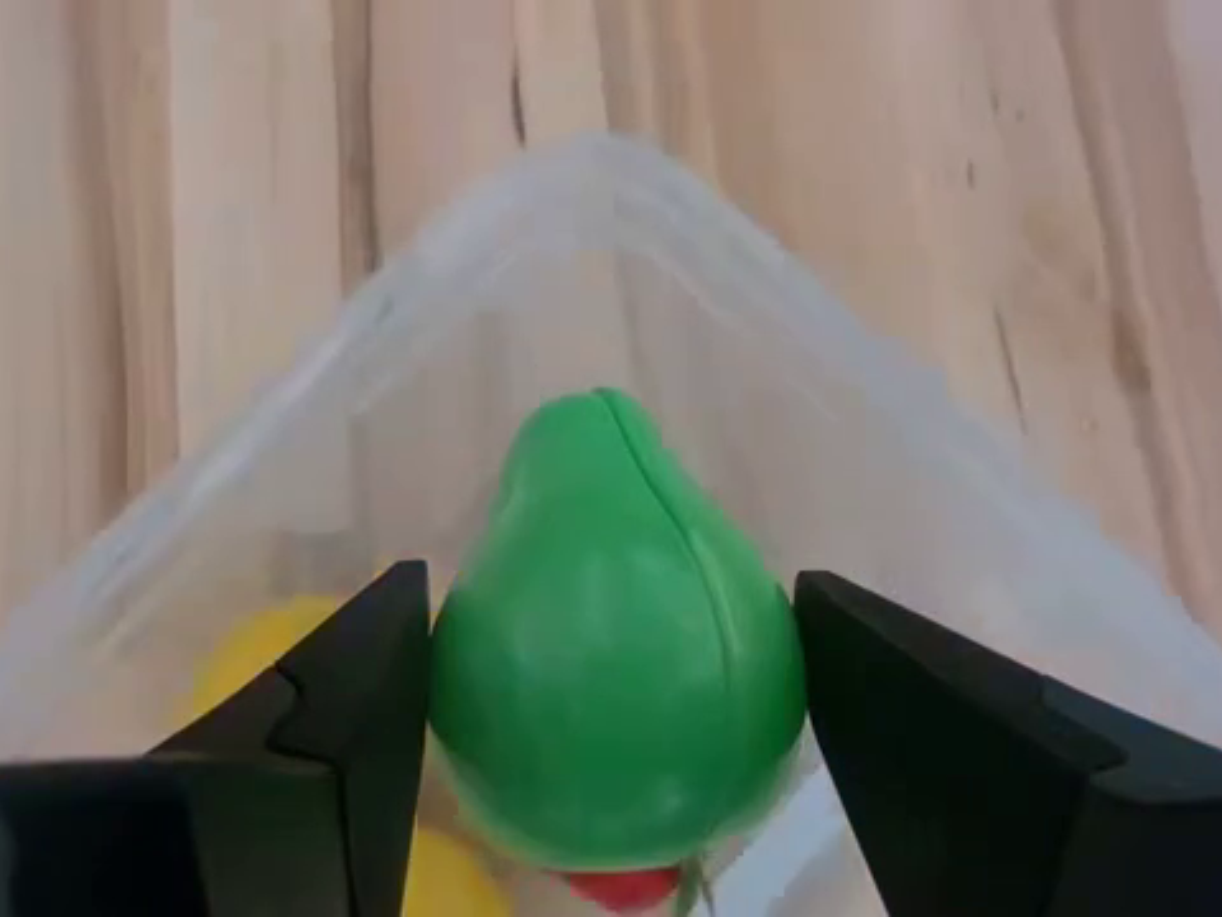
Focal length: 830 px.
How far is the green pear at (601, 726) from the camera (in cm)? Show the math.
Actual size ≈ 4.9 cm
Edges: (540, 866), (704, 490)
Apparent size = √((704 - 540)² + (866 - 490)²) = 410 px
Distance = focal length × actual size / apparent size = 830 × 4.9 / 410 = 9.9 cm
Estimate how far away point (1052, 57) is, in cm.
20.1
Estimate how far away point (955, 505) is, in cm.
18.7
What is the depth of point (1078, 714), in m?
0.068
